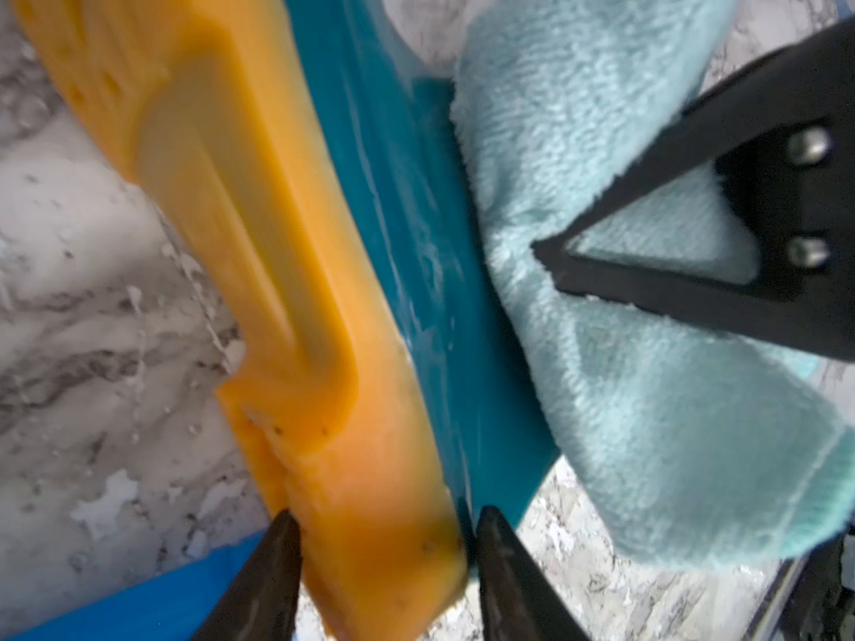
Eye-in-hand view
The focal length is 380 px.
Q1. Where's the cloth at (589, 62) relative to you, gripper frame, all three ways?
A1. 4.7 centimeters to the right, 9.5 centimeters up, 3.7 centimeters forward

